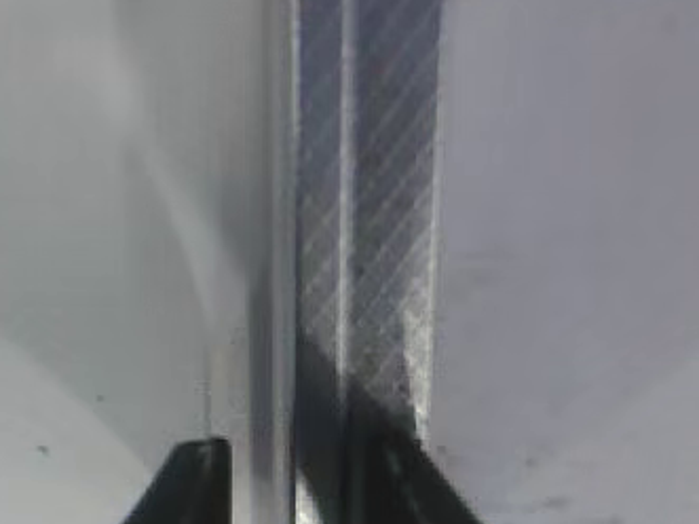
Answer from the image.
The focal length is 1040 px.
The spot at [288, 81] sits 110mm from the camera.
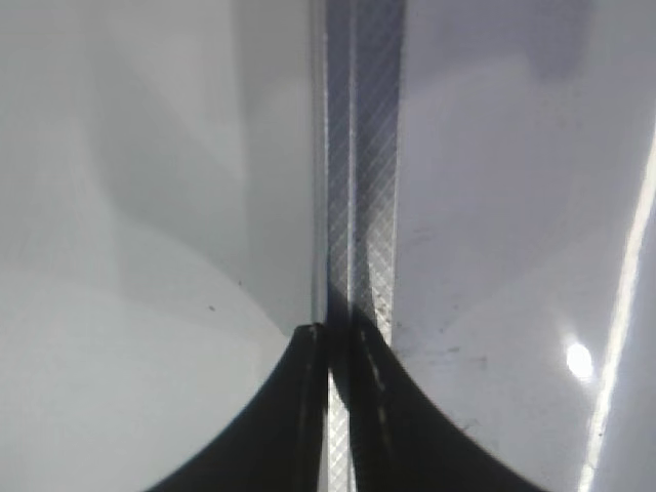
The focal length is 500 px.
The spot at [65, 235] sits 111mm from the camera.
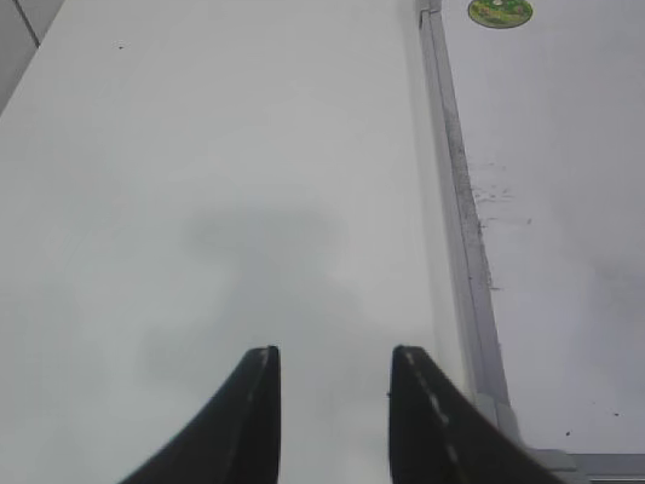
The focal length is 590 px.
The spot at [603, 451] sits 295mm from the camera.
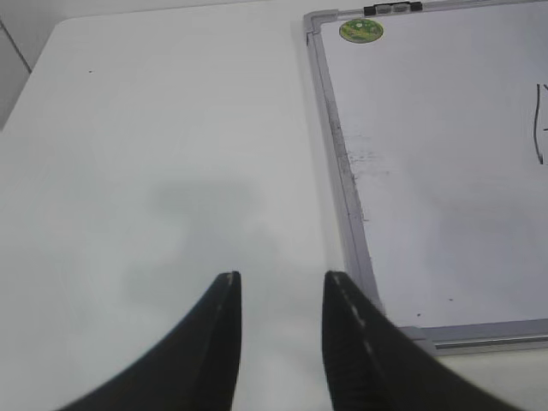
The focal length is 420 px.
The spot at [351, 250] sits 351mm from the camera.
